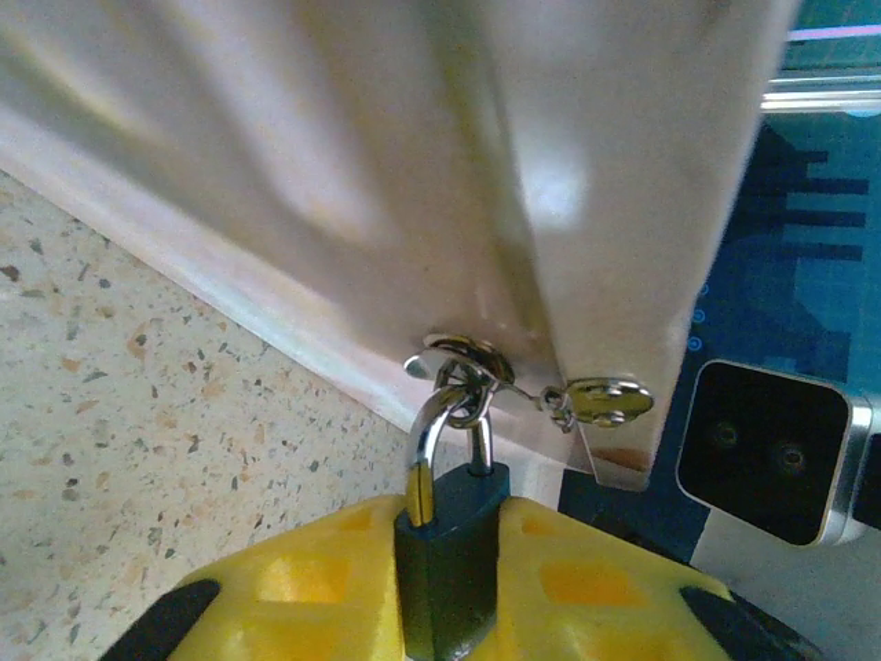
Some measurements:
### my fingertips and the padlock at (448, 522): how far apart? Tell me briefly.
16 mm.

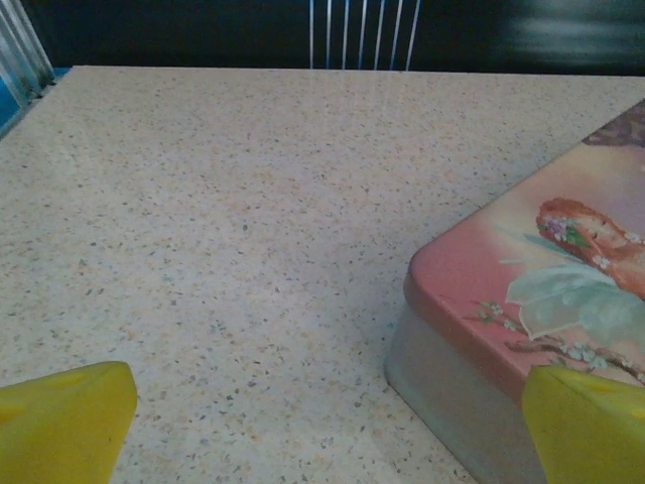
### my fingertips and the pink tin at (536, 281): how far apart? Tell me briefly.
87 mm.

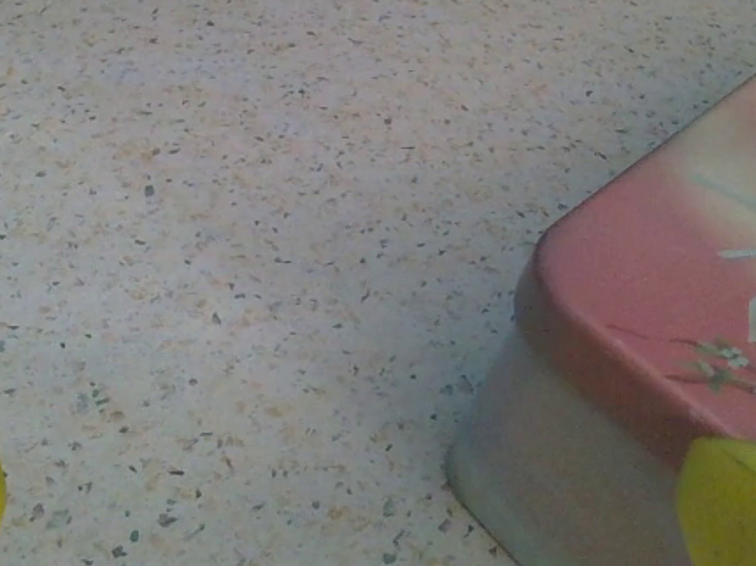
### my fingertips and the pink tin at (707, 300): how far apart? Tell me briefly.
64 mm.

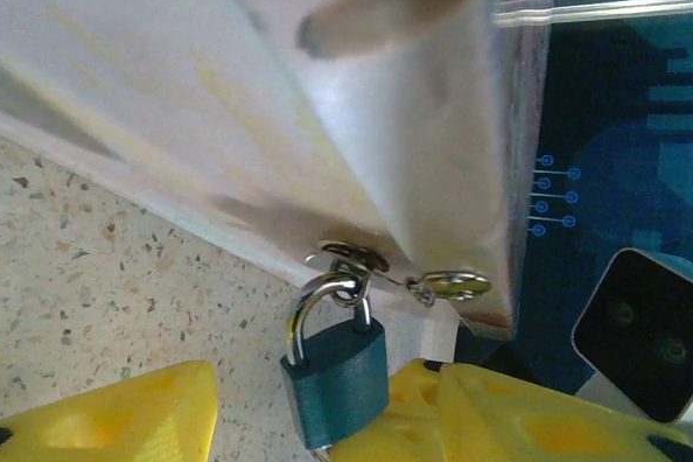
### my fingertips and the padlock at (336, 368): how far apart? Tell me briefly.
5 mm.

